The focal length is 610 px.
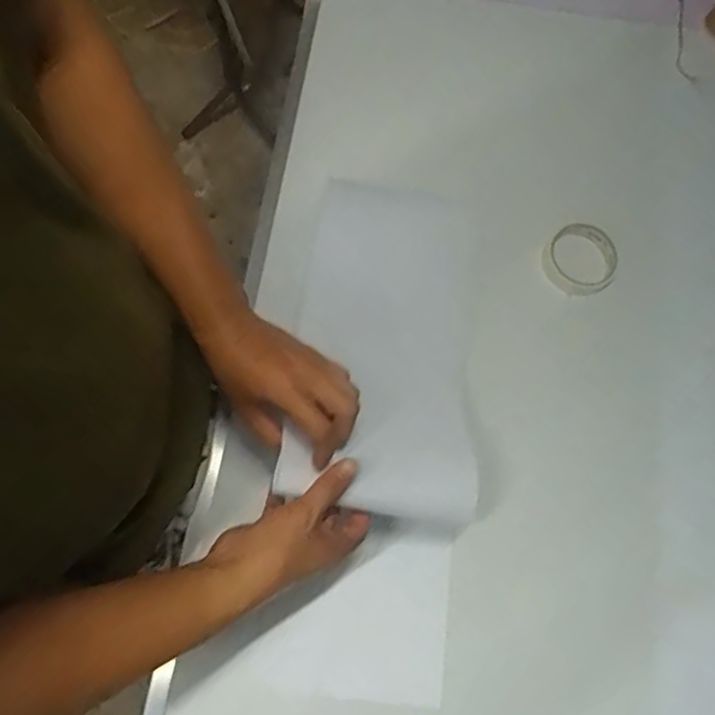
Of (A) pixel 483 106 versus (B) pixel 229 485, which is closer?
(B) pixel 229 485

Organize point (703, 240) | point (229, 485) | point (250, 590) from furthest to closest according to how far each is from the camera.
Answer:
point (703, 240) > point (229, 485) > point (250, 590)

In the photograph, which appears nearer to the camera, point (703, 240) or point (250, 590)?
point (250, 590)

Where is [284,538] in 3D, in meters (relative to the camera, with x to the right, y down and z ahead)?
(-0.054, 0.136, 0.458)

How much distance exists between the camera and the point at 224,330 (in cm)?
48.9

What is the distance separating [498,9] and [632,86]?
223 mm

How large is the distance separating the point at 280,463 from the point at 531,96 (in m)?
0.669

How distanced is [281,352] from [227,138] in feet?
4.201

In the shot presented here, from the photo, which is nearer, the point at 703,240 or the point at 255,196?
the point at 703,240

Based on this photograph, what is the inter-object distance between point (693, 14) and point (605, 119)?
0.171m

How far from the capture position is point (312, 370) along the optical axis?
0.499 metres

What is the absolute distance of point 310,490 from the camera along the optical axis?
48.6 cm

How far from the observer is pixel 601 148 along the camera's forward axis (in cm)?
89.9

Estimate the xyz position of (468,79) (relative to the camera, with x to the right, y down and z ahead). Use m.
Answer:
(0.162, -0.405, 0.890)

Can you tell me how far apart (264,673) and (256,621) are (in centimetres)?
9.3

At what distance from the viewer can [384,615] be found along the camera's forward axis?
0.671m

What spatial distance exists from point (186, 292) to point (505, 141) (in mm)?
606

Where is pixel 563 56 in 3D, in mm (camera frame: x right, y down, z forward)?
(291, -425, 861)

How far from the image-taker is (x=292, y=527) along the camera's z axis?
0.463 metres

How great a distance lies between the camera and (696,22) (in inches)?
33.05

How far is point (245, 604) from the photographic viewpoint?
0.426 metres

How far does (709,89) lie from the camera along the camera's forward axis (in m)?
0.834

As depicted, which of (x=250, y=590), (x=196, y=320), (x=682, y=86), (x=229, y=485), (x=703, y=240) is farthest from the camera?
(x=703, y=240)
